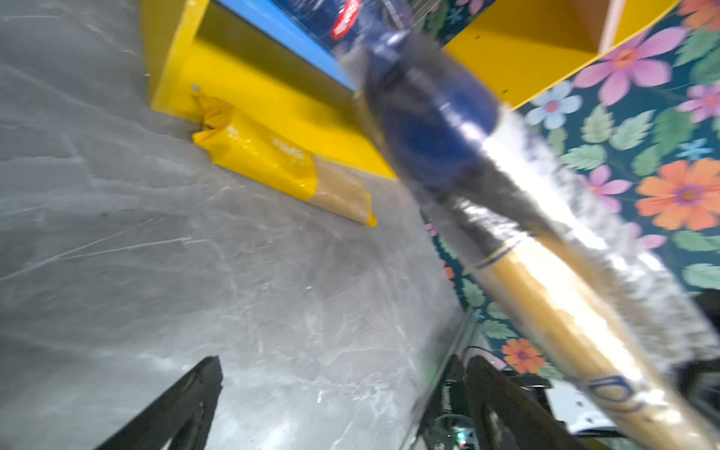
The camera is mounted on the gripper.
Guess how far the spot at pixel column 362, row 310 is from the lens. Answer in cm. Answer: Roughly 38.0 cm.
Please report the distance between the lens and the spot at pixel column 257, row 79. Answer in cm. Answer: It's 37.7 cm away.
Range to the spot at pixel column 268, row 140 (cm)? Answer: Somewhere near 30.5 cm.
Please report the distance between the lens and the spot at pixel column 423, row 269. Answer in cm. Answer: About 57.7 cm from the camera.
